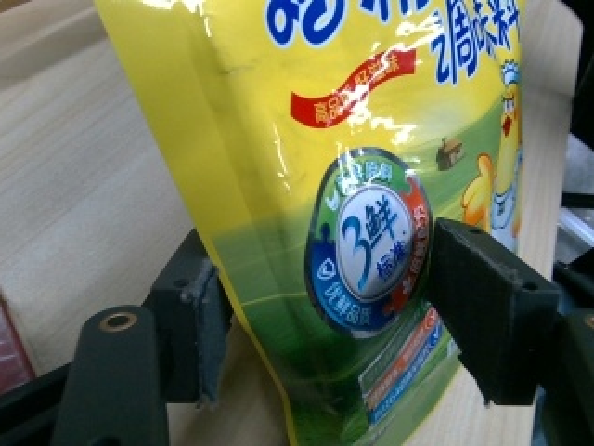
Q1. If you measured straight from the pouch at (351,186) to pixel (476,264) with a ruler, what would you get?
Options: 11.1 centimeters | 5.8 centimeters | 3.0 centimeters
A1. 3.0 centimeters

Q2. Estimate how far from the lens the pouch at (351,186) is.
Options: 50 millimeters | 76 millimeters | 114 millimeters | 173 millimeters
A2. 76 millimeters

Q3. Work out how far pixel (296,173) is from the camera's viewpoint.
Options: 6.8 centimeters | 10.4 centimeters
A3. 6.8 centimeters

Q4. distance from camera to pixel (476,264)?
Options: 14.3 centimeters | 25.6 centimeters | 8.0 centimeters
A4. 8.0 centimeters

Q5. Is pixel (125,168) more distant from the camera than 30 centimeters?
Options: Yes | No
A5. No

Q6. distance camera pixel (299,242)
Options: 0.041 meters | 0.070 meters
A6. 0.070 meters

